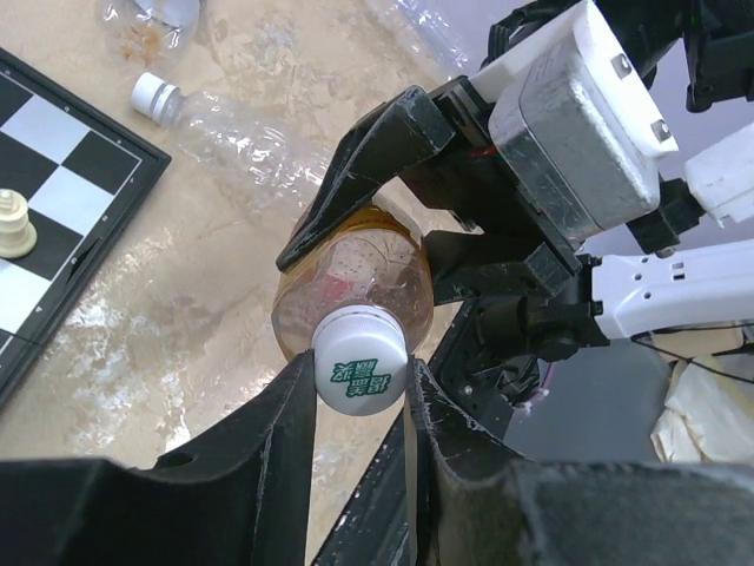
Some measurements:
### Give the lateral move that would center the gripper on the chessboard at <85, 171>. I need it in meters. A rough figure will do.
0.19m to the left to line up with the chessboard at <85, 171>.

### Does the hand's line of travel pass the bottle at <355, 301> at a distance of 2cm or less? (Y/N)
Y

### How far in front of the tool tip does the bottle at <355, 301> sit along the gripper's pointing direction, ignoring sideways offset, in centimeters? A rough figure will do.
Something like 2cm.

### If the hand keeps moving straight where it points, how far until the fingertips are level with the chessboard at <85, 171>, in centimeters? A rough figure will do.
Approx. 18cm.

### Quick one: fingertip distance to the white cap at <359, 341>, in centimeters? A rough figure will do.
I estimate 2cm.

